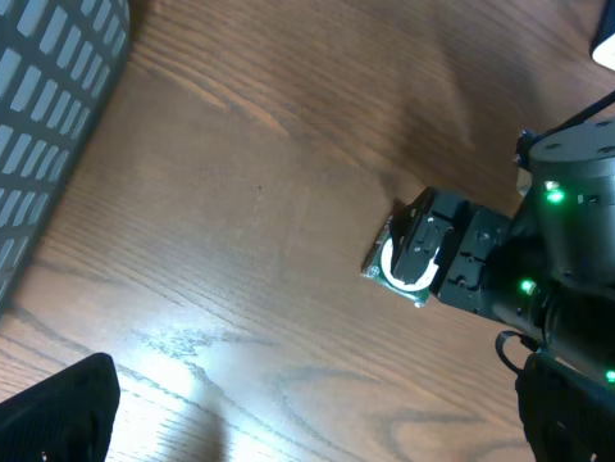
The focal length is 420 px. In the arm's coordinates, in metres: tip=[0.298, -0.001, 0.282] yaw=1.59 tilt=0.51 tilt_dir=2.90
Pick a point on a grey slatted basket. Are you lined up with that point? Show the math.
Grey slatted basket: pixel (13, 63)
Where the gripper would land: (268, 279)
Offset right in the picture ~ -0.137 m
Offset up in the picture ~ 0.122 m
Picture right, in the arm's axes = (cos(yaw), sin(yaw)) = (cos(1.59), sin(1.59)) = (-0.019, 1.000)
Picture up, in the arm's axes = (-sin(yaw), cos(yaw)) = (-1.000, -0.019)
Move = offset right * picture right + offset up * picture up = -0.137 * (-0.019, 1.000) + 0.122 * (-1.000, -0.019) = (-0.119, -0.139) m
Goal = tip + move = (0.298, -0.001) + (-0.119, -0.139) = (0.179, -0.140) m
Distance to move = sqrt((-0.119)**2 + (-0.139)**2) = 0.183 m
Lined up (within 0.02 m)? 0.183 >= 0.02, so no
